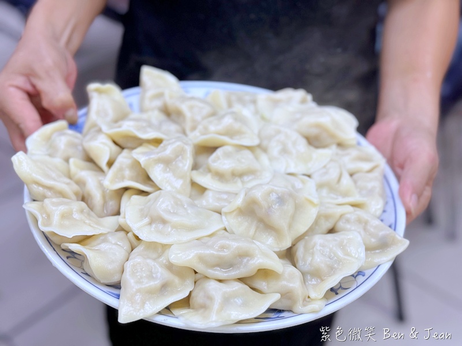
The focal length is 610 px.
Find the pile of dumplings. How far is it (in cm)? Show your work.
Location: (211, 199)
Edge pixels: (15, 170), (408, 242)
Size in the image = sqrt((408 - 15)^2 + (242 - 170)^2) = 400 px
Actual size ≈ 37.3 cm
Distance = focal length * actual size / size in the image = 610 * 37.3 / 400 = 56.9 cm
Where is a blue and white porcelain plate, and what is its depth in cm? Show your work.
Location: (267, 318)
Edge pixels: (33, 231), (391, 263)
Size in the image = sqrt((391 - 33)^2 + (263 - 231)^2) = 359 px
Actual size ≈ 29.5 cm
Distance = focal length * actual size / size in the image = 610 * 29.5 / 359 = 50.1 cm
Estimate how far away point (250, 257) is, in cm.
51.1
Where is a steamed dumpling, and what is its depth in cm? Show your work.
Location: (225, 256)
Edge pixels: (168, 254), (278, 259)
Size in the image = sqrt((278 - 168)^2 + (259 - 254)^2) = 110 px
Actual size ≈ 9.2 cm
Distance = focal length * actual size / size in the image = 610 * 9.2 / 110 = 51.0 cm
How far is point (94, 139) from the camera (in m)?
0.603
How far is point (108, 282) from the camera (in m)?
0.501
